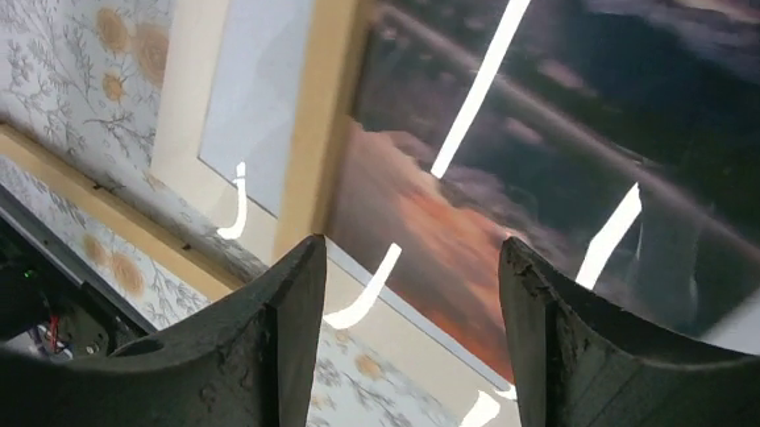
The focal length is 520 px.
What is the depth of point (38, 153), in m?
0.400
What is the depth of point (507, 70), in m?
0.215
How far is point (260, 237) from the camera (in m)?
0.326
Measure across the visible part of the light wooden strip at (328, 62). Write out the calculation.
Physical size ≈ 2.5 cm
Edge pixels: (306, 58), (359, 69)
Size in pixels = √((359 − 306)² + (69 − 58)²) = 54 px
